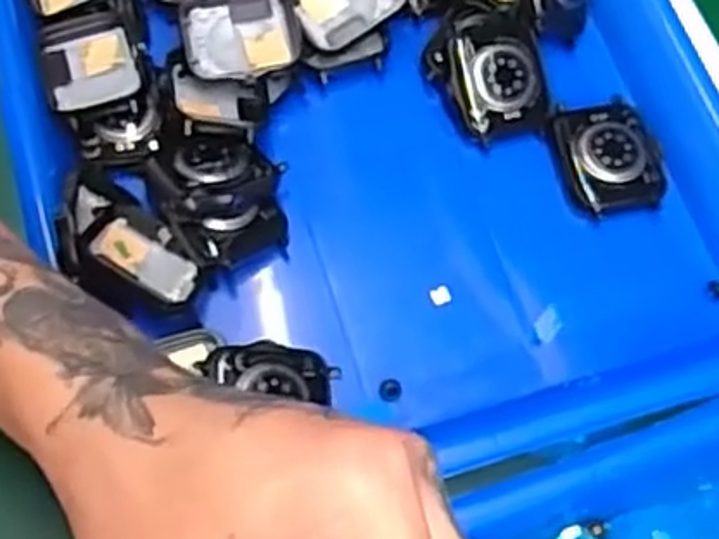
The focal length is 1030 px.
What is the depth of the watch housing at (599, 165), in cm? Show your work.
Opposite edges: (595, 105), (617, 213)
Actual span ~ 4.1 cm
Apparent span = sqrt((617 - 595)**2 + (213 - 105)**2) = 110 px
Depth = focal length * actual span / apparent span = 1030 * 4.1 / 110 = 38.4 cm
